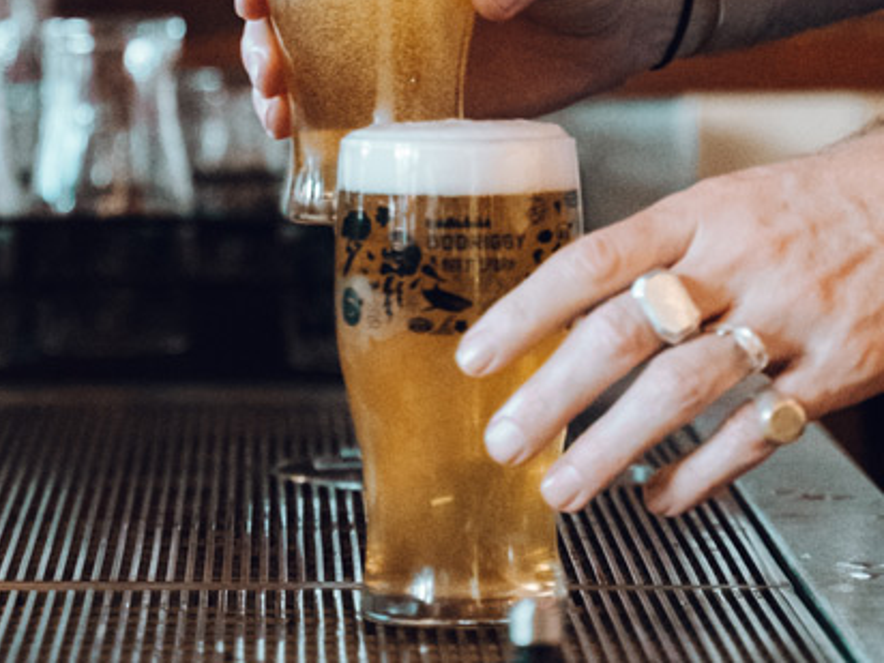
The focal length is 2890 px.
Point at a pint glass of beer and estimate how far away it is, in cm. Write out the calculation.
Position in the image: (413, 378)
Endpoints: (443, 623), (447, 121)
Size in the image = √((447 - 443)² + (623 - 121)²) = 502 px
Physical size ≈ 13.9 cm
Distance = focal length × physical size / size in the image = 2890 × 13.9 / 502 = 80.0 cm
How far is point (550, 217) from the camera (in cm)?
80.0
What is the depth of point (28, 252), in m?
1.59
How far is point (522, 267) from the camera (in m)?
0.79
